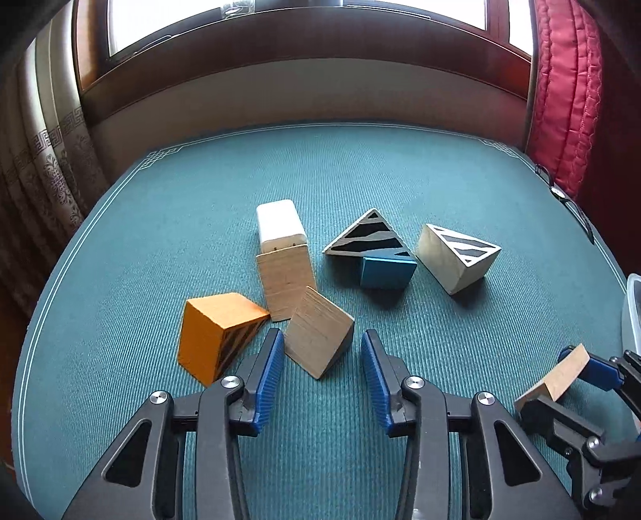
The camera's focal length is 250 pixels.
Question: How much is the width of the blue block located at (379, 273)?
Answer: roughly 0.031m

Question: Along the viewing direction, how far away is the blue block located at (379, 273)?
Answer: roughly 0.136m

